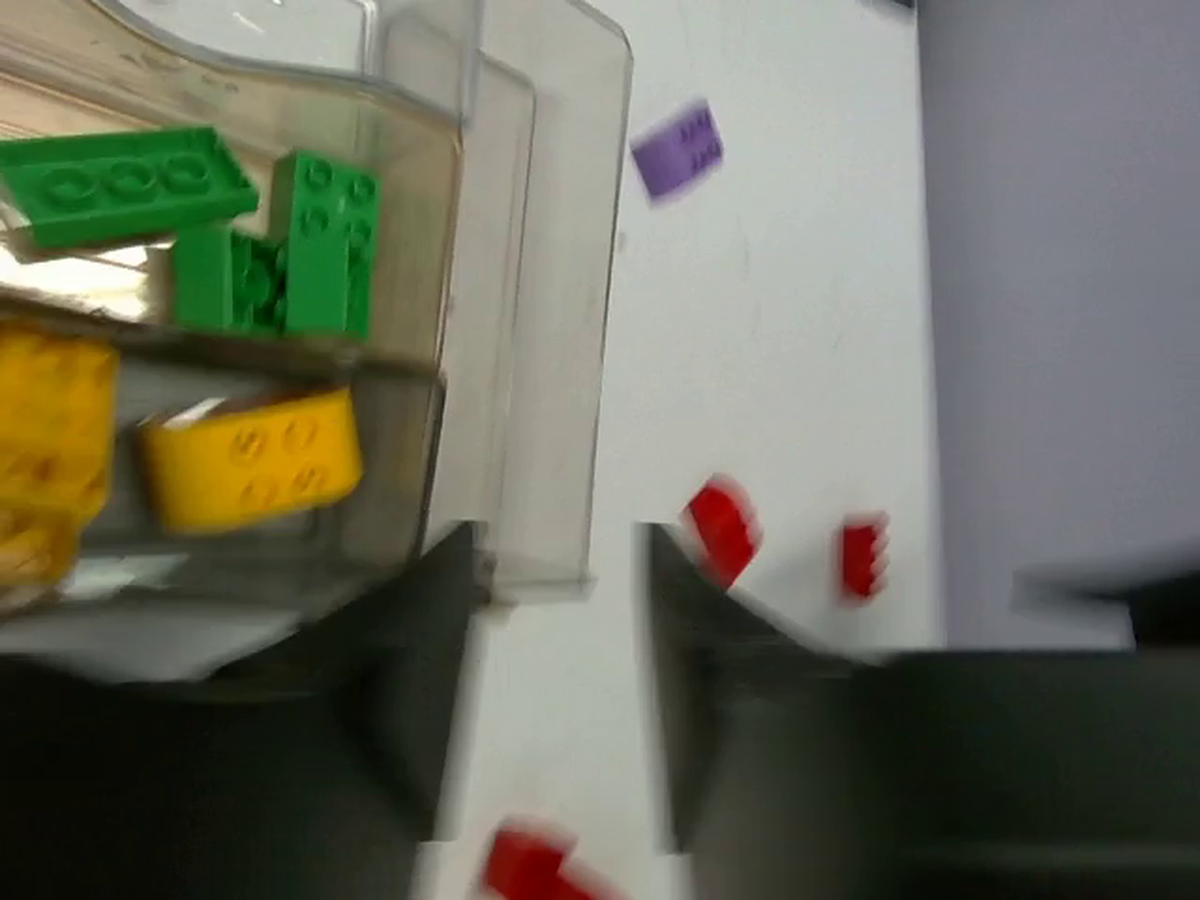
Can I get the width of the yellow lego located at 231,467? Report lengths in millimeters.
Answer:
35 mm
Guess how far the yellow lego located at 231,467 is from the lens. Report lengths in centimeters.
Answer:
22 cm
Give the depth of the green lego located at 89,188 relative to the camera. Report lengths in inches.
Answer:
8 in
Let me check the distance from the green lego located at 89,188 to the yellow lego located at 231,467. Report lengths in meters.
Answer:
0.09 m
